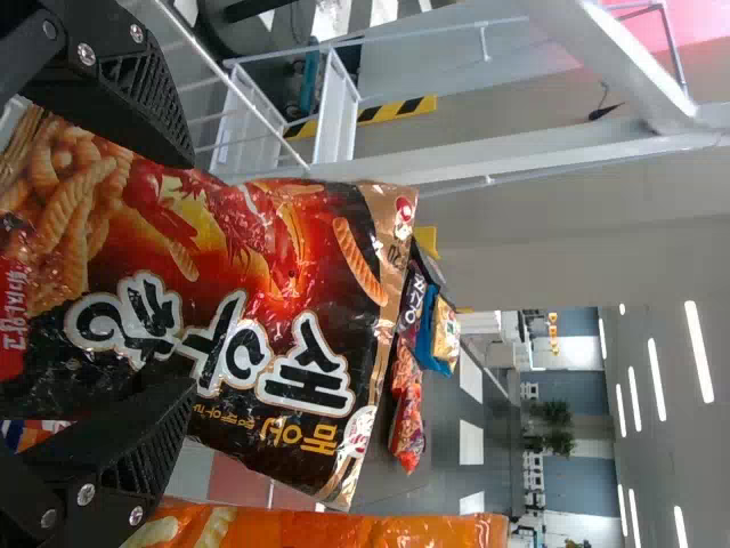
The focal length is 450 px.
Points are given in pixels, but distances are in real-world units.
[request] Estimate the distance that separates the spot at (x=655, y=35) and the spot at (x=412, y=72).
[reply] 1.01 m.
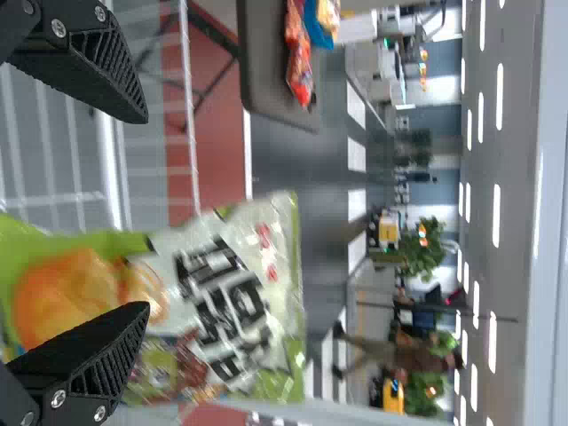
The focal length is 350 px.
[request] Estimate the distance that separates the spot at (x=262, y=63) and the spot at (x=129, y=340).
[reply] 1.05 m.
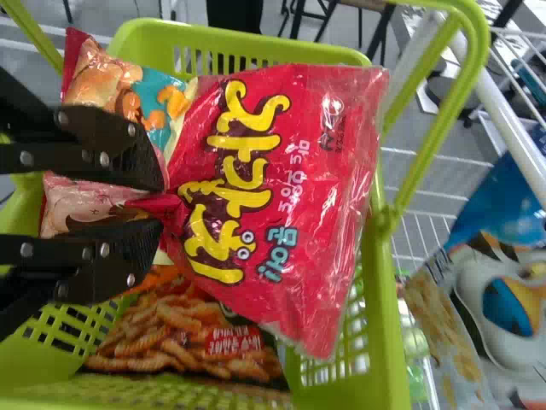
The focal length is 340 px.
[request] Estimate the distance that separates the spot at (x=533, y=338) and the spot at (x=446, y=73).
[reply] 2.28 m.
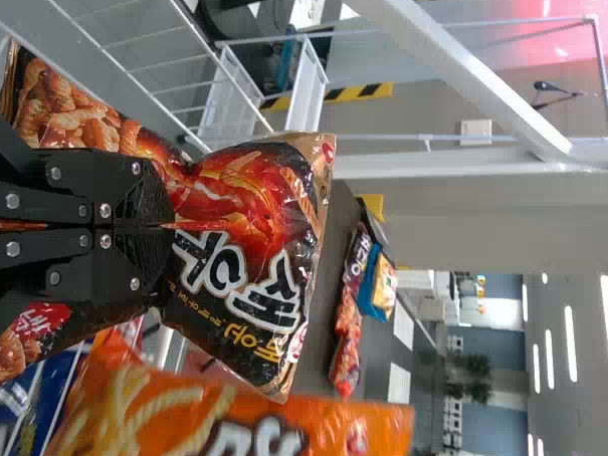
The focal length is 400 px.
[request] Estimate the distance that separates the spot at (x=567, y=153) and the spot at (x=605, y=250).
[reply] 1.66 m.
